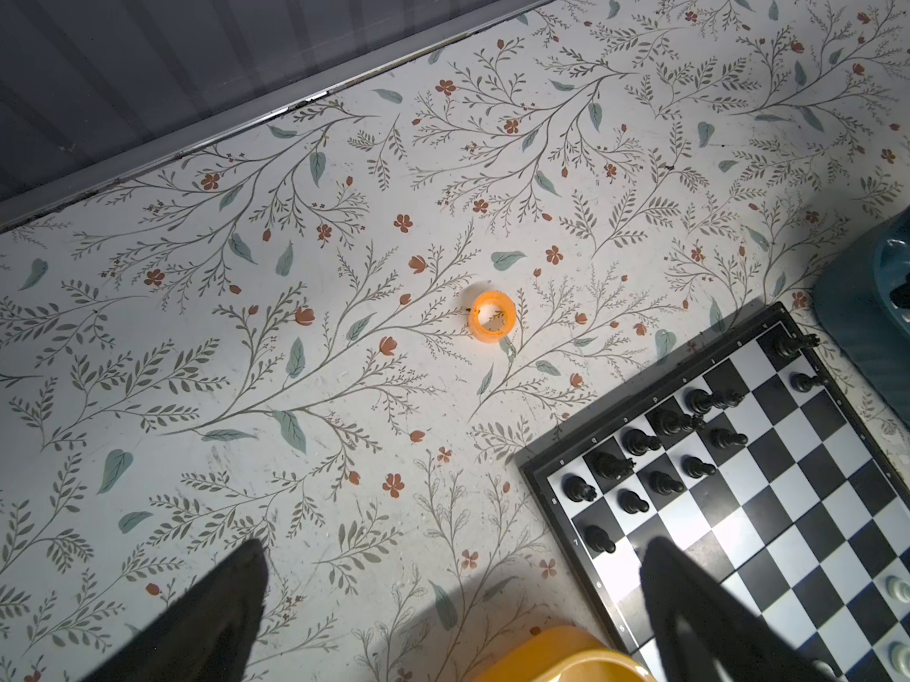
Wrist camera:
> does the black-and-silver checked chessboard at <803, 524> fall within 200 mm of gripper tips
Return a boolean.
false
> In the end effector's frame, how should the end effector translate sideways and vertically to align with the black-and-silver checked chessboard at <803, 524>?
284 mm to the right, then 174 mm down
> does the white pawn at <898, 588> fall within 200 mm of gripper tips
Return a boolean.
false
